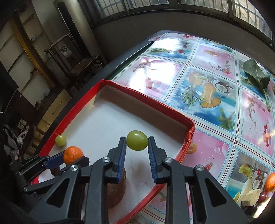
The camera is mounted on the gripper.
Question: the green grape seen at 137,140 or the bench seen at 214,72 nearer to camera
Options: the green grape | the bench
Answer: the green grape

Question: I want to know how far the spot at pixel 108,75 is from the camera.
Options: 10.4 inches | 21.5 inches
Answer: 10.4 inches

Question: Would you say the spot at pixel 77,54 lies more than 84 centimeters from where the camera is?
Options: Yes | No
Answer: Yes

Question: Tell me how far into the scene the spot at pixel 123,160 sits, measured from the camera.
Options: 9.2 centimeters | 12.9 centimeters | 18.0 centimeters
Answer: 9.2 centimeters

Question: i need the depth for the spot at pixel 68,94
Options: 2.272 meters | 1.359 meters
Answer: 1.359 meters

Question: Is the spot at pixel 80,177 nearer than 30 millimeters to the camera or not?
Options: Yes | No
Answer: No

